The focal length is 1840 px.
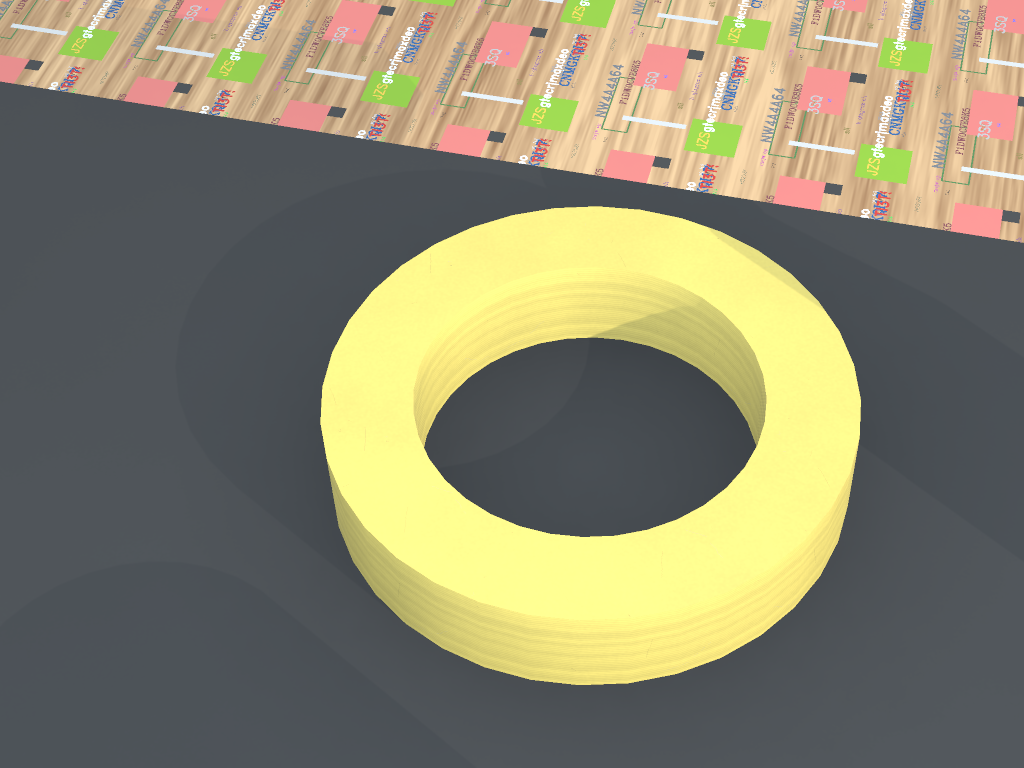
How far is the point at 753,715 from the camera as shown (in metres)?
0.371

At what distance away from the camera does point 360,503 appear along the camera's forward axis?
0.379 meters

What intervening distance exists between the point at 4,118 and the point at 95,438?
0.120 meters

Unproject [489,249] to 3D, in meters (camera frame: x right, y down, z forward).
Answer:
(-0.005, -0.031, 0.426)

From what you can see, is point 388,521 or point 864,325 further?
point 864,325

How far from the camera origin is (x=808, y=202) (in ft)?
5.210

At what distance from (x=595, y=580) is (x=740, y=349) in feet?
0.242

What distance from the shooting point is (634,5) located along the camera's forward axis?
1773 mm

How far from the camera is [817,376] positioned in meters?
0.398

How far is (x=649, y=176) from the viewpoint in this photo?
63.63 inches

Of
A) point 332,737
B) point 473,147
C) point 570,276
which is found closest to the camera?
point 332,737

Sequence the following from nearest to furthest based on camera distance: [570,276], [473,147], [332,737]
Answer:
[332,737], [570,276], [473,147]

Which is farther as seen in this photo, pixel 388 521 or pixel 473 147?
pixel 473 147

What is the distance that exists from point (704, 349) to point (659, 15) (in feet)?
4.539

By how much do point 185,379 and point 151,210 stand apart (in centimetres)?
6.0

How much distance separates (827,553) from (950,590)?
27mm

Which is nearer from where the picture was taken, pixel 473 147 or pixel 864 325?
pixel 864 325

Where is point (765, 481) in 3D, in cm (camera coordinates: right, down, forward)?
(5.2, 2.0, 38.0)

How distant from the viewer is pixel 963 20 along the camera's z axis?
174.1 centimetres

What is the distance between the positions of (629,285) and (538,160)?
4.014 feet

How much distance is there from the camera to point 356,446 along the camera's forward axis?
0.389 meters

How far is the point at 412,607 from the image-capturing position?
1.249 ft

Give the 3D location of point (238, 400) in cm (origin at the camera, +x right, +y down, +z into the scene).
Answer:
(-6.4, 0.4, 43.0)
